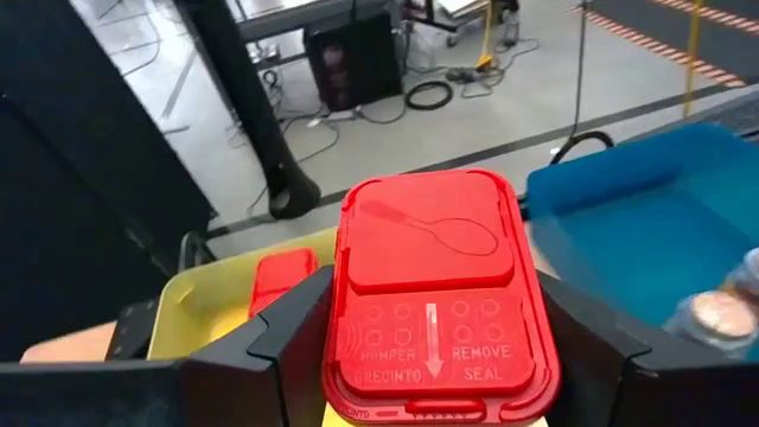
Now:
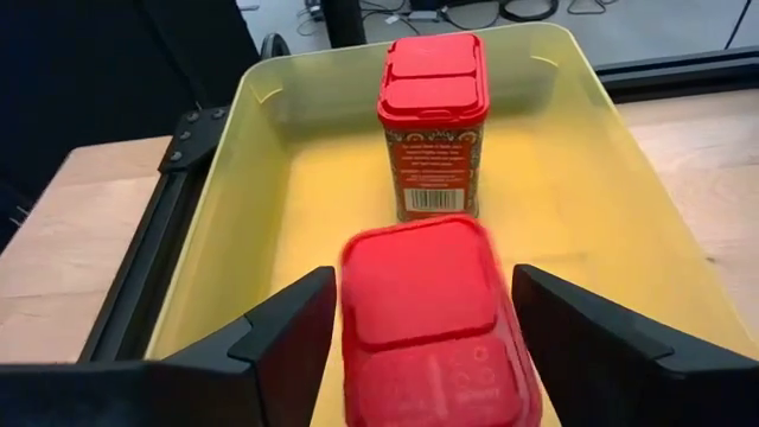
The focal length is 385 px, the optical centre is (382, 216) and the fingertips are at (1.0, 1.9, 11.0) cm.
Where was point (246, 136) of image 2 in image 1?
[170, 329]
